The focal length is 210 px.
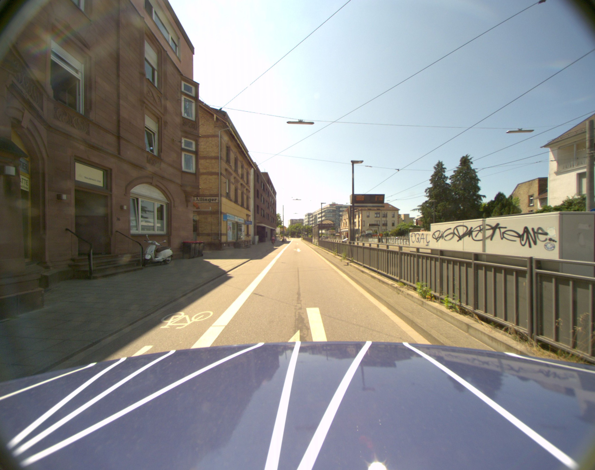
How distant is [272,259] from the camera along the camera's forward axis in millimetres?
14438

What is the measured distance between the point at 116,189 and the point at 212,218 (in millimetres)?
11979

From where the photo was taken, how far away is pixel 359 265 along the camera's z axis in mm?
8305

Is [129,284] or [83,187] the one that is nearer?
[129,284]

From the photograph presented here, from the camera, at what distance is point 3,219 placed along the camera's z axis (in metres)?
3.71

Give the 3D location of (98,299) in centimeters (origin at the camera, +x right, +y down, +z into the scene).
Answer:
(-495, 153, 516)

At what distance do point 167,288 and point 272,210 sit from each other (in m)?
58.4

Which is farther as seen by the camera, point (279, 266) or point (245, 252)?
point (245, 252)

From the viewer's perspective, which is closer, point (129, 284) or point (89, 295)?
point (89, 295)

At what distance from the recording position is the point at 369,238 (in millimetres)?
39198

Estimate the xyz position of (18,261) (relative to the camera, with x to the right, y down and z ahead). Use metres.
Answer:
(-5.24, 0.46, 3.91)

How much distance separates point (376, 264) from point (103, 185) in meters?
10.3

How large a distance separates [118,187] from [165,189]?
293cm

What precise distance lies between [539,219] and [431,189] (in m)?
22.1

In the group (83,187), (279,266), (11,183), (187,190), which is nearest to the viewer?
(11,183)

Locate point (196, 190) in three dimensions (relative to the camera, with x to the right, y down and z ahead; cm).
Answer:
(-657, -299, 1342)

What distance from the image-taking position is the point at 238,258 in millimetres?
14753

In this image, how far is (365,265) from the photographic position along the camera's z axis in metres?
7.63

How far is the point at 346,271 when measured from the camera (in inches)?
333

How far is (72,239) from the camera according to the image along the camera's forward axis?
263 inches

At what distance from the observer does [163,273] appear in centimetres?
852

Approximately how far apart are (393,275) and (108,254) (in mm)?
10075

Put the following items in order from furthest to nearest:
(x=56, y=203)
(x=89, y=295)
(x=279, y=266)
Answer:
(x=279, y=266) → (x=56, y=203) → (x=89, y=295)
